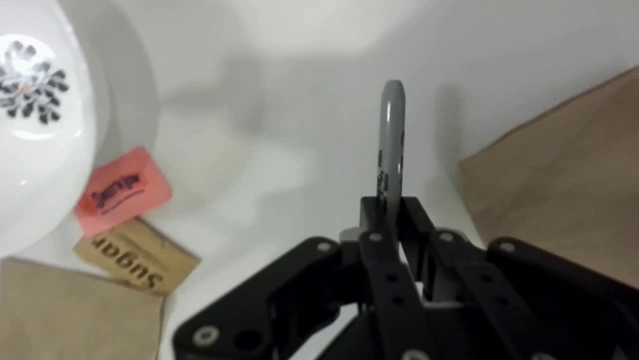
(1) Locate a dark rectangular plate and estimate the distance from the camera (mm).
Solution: not in frame
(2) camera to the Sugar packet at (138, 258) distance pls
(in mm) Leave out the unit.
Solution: 230
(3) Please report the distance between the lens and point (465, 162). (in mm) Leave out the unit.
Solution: 211
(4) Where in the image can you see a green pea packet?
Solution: not visible
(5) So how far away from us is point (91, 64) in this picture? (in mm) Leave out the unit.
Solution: 181
